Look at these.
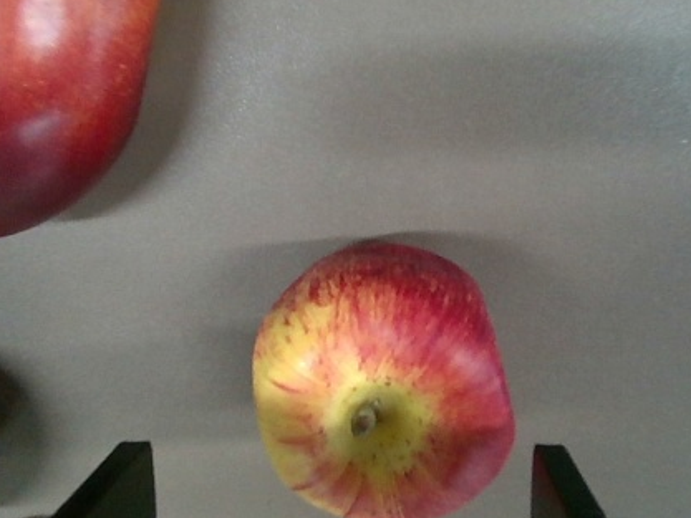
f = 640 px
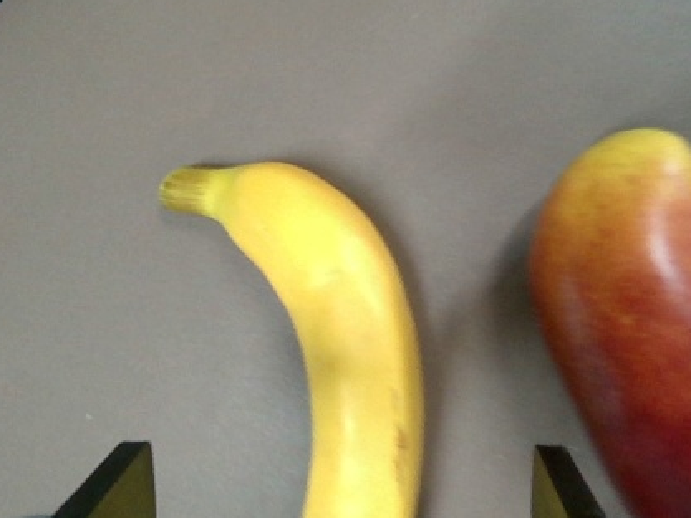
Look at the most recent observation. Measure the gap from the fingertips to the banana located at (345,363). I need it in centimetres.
Roughly 4.1 cm.

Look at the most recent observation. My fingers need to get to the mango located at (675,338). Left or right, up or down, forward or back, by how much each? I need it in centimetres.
Right by 8.4 cm / up by 3.7 cm / back by 0.1 cm.

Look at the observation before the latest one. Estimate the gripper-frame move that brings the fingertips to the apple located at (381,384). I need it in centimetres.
Right by 1.0 cm / up by 2.9 cm / back by 1.1 cm.

